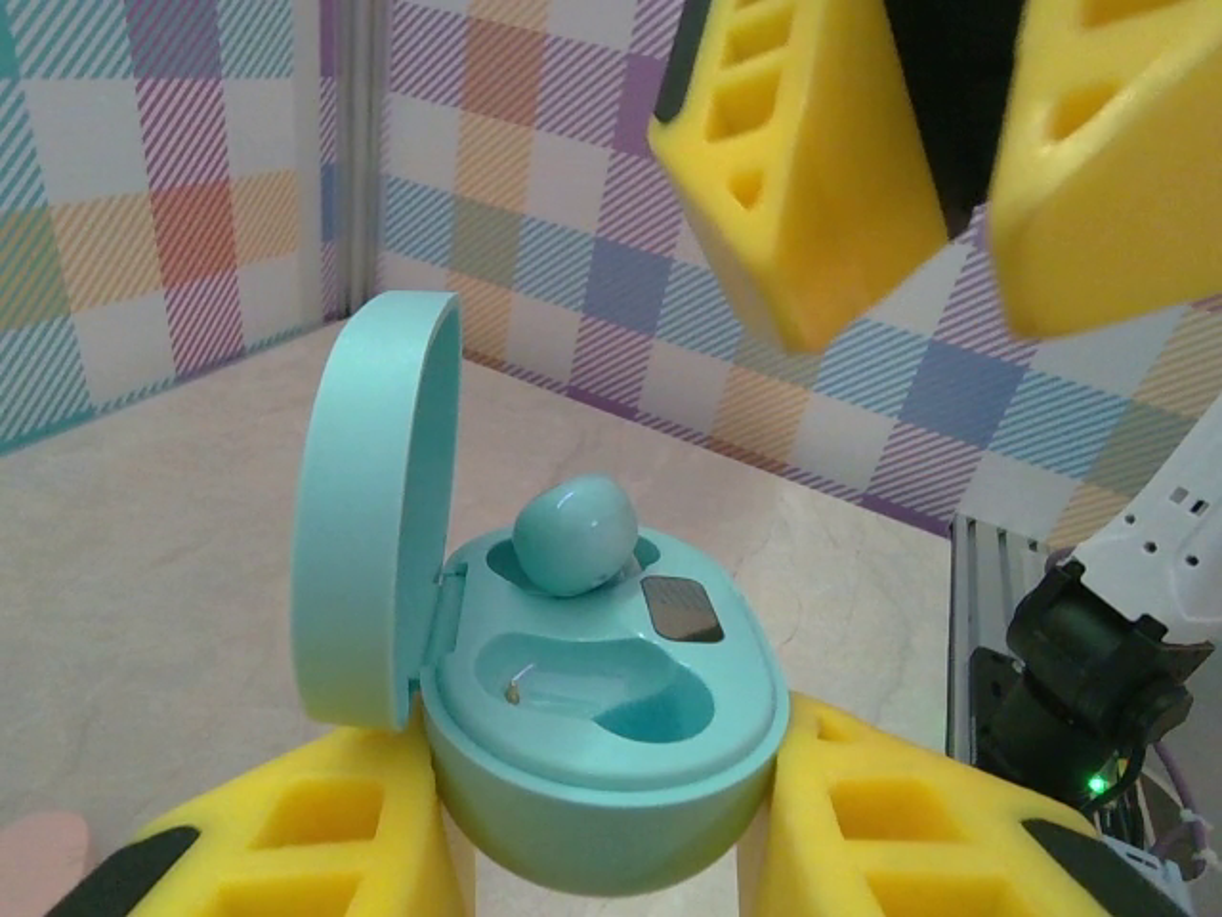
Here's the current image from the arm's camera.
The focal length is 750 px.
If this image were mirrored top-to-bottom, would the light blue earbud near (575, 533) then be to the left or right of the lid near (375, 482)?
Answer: right
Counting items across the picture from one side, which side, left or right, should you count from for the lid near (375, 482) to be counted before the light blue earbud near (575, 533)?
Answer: left
